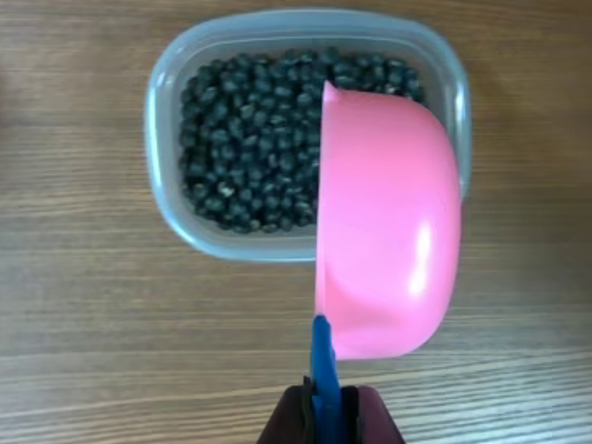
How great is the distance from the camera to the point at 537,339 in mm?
379

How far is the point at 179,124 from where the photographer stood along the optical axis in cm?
28.1

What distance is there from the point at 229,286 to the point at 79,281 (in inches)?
3.49

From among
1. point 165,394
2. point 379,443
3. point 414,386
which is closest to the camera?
point 379,443

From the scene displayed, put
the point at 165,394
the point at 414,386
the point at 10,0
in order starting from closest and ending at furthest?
the point at 10,0, the point at 165,394, the point at 414,386

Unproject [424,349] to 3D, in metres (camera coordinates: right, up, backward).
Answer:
(0.089, -0.088, -0.368)

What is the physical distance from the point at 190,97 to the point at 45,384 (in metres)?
0.197

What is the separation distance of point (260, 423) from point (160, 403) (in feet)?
0.215

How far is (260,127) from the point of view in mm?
281

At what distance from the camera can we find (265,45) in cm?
27.1

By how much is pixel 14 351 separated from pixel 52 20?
19.4 centimetres

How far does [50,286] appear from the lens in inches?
13.02

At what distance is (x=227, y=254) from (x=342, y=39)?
123 millimetres

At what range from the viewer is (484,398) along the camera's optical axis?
379mm

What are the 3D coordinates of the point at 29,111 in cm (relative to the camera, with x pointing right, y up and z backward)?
(-15.1, 6.3, -31.7)

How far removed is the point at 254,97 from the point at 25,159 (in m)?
0.141

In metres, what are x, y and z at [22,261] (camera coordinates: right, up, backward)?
(-0.159, -0.023, -0.327)

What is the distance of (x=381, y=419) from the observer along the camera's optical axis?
77 mm

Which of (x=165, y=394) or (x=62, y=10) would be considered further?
(x=165, y=394)

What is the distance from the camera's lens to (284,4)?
12.89 inches

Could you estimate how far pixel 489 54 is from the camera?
0.348 m

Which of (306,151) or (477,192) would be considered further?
(477,192)

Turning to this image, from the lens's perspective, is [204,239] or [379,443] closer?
[379,443]
